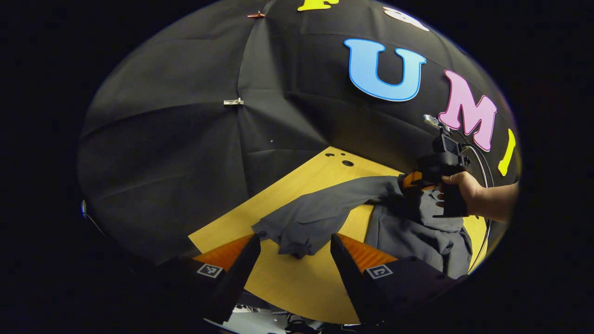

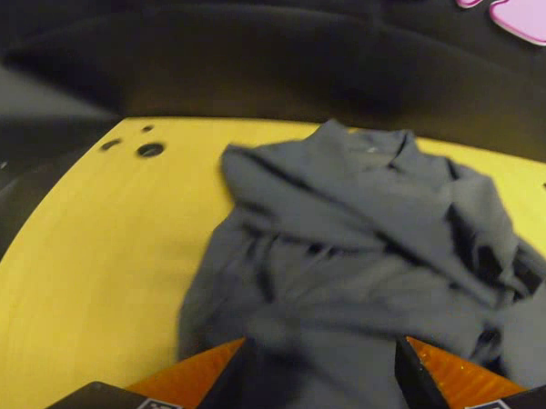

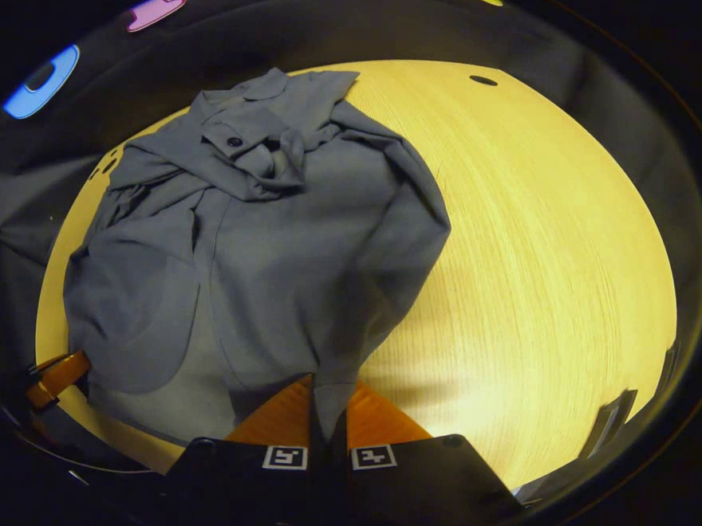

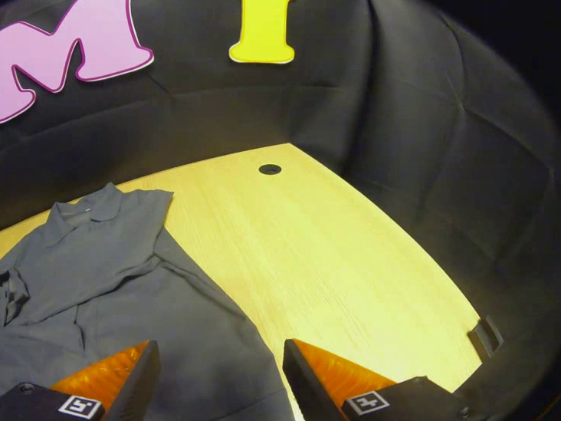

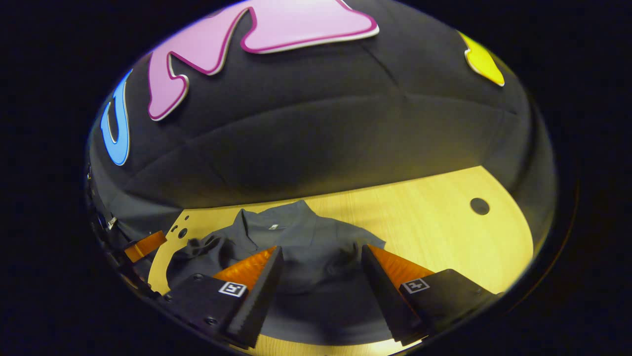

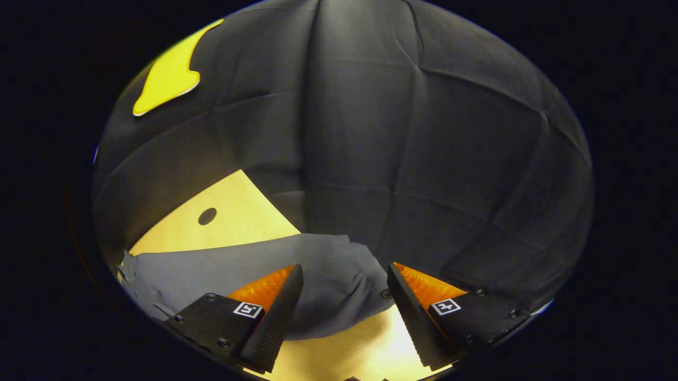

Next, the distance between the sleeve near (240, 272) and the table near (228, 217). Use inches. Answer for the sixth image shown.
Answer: 6.1
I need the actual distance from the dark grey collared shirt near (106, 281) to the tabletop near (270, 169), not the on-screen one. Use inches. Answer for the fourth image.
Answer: 18.6
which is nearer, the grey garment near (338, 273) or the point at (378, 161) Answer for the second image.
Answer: grey garment near (338, 273)
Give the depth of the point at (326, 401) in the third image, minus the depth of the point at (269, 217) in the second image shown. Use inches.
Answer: -6.9
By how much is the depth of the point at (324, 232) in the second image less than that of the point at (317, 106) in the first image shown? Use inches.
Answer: 14.3
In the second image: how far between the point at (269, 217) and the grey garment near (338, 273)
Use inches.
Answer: 3.5
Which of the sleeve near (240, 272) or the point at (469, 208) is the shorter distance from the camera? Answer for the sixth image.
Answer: sleeve near (240, 272)
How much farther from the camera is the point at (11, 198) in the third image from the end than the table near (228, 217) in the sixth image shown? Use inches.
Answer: 1.8
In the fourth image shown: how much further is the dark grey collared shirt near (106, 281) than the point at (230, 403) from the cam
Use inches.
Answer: 4.1
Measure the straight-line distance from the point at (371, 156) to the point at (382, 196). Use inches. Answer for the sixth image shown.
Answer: 5.5
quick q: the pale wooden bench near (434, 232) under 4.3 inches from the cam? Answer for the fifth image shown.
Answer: No.
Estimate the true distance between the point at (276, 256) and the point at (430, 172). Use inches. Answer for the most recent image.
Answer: 16.4
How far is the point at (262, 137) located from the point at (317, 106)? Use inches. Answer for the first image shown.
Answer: 12.5
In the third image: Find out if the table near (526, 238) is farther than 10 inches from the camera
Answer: No.
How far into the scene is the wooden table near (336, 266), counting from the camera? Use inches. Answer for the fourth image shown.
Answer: 14.3
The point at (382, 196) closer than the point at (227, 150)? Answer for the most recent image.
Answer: No.
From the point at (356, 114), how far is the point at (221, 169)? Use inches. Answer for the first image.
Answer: 26.7
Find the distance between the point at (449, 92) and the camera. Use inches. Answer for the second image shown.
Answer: 16.7
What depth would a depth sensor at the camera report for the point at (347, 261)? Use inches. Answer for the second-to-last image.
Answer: 8.3
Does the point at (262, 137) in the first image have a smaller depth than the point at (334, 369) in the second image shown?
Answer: No.
